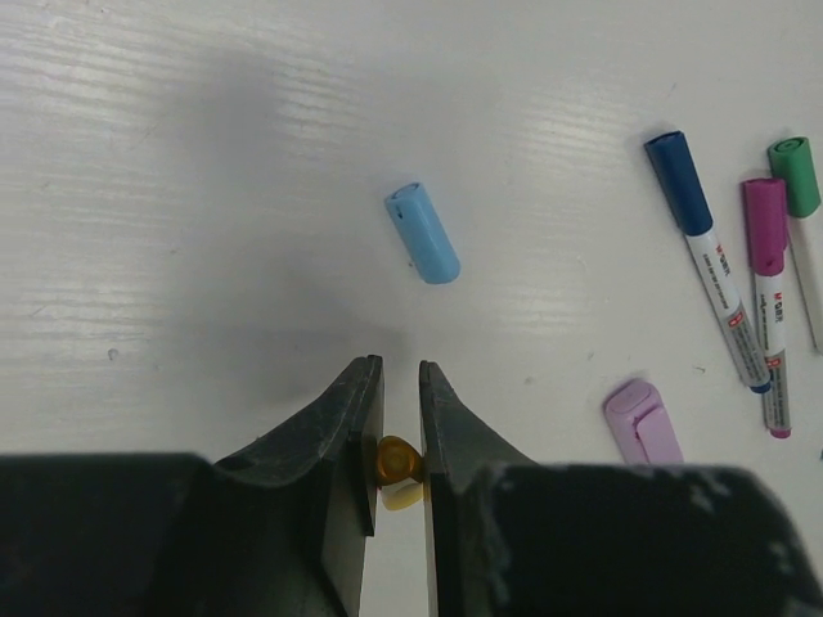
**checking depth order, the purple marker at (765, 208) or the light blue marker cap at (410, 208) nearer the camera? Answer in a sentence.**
Comparing the purple marker at (765, 208) with the light blue marker cap at (410, 208), the nearer to the camera is the light blue marker cap.

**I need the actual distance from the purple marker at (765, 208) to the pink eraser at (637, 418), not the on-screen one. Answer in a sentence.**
The purple marker at (765, 208) and the pink eraser at (637, 418) are 9.5 centimeters apart.

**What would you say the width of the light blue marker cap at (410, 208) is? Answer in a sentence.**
Edge to edge, the light blue marker cap at (410, 208) spans 1.3 centimeters.

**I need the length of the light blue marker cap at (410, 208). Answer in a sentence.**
Taking its longest dimension, the light blue marker cap at (410, 208) measures about 3.1 centimeters.

